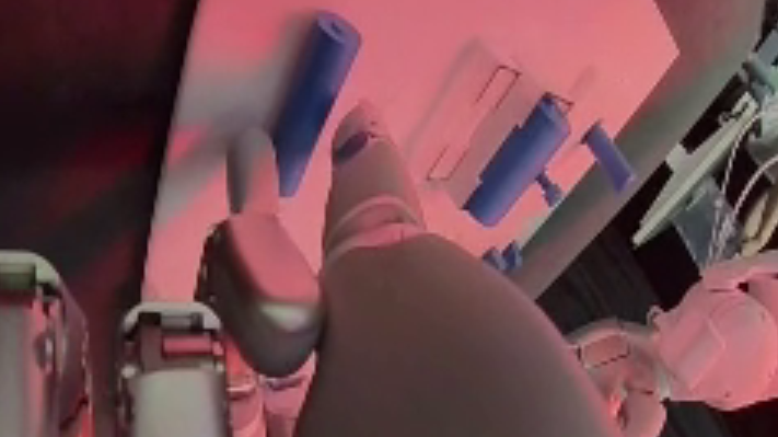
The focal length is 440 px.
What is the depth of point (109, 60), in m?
0.097
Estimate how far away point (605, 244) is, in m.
2.248
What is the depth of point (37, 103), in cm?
9.3
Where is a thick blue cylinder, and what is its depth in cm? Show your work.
Location: (517, 162)
Opposite edges: (477, 215), (559, 108)
Span in the image = √((559 − 477)² + (215 − 108)²) = 135 px
Physical span ≈ 5.9 cm
Distance from the camera = focal length × physical span ÷ span in the image = 440 × 5.9 ÷ 135 = 19.2 cm
